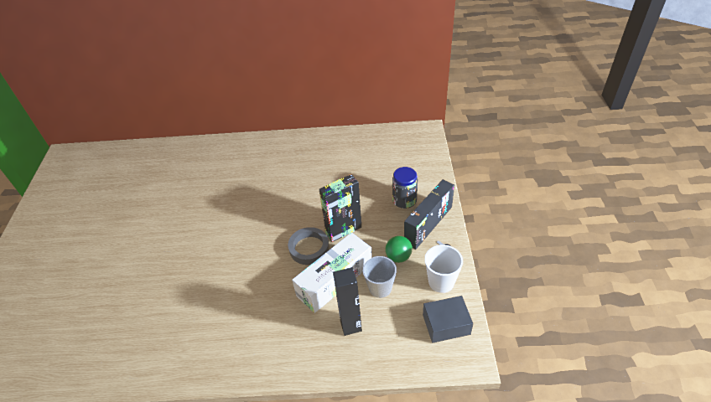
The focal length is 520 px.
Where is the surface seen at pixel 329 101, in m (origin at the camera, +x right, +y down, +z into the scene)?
(-0.079, -0.307, 1.604)

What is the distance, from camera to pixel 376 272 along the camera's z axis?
1253 mm

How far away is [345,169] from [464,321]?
1.983ft

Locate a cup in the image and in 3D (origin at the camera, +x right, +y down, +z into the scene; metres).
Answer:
(380, 274), at (0.060, 0.178, 1.258)

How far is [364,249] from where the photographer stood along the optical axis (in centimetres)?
124.7

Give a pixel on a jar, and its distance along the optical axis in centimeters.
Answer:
(404, 187), 135.8 centimeters

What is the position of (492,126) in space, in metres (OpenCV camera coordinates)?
(0.745, -0.408, 2.824)

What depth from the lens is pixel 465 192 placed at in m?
2.509

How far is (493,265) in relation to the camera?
221.4 cm

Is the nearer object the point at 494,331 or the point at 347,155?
the point at 347,155

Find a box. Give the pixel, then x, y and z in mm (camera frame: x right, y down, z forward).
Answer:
(428, 213), at (182, 32, 1287)

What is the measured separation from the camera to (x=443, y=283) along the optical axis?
1.194 meters

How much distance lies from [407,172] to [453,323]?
425mm

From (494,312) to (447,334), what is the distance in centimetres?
100.5

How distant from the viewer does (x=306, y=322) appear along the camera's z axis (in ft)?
3.950

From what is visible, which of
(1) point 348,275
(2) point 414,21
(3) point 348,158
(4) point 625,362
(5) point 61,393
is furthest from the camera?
(4) point 625,362

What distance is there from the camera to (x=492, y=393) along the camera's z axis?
1850 millimetres

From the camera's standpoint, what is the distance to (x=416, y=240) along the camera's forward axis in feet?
4.256

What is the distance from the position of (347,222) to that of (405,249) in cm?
17.3

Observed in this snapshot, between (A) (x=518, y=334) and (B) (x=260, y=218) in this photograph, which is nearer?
(B) (x=260, y=218)
